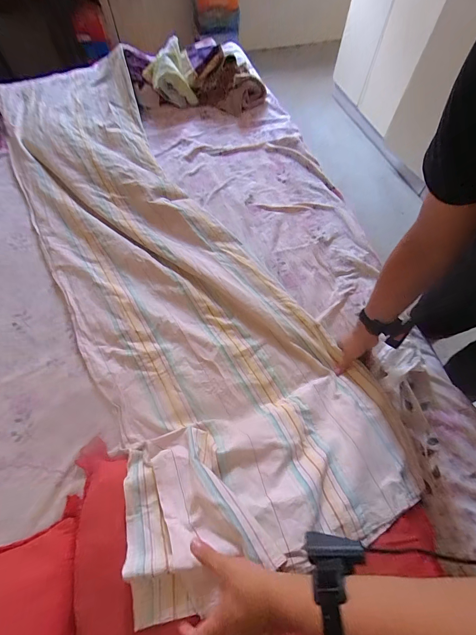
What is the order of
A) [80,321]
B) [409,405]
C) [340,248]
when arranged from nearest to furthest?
[409,405], [80,321], [340,248]

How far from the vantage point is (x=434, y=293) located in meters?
0.522

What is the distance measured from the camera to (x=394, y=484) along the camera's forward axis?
499 millimetres

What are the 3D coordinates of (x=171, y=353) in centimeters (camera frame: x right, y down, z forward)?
(-16.7, 8.9, 69.5)

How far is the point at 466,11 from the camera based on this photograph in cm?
104.5

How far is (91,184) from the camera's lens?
862mm

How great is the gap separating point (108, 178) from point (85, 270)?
0.992 ft

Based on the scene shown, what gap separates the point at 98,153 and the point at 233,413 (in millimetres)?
887

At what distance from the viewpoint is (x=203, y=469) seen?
48.1 cm

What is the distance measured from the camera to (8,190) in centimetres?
90.9

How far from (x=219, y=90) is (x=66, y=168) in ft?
1.885

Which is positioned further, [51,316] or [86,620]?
[51,316]

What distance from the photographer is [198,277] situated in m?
0.776

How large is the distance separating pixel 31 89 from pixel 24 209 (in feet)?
1.612

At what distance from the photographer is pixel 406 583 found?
27.0 centimetres

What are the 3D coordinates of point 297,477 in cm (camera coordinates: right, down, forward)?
(10.6, 28.4, 49.3)

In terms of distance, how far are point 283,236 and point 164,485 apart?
0.702 meters

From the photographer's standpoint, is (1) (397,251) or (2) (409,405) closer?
(1) (397,251)

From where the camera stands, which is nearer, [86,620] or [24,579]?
[86,620]

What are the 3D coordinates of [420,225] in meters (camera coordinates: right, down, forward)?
(0.284, -0.143, 0.431)

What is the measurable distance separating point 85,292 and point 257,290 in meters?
0.473

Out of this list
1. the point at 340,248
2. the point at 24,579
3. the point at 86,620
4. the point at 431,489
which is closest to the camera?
the point at 86,620

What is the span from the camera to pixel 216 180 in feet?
3.026
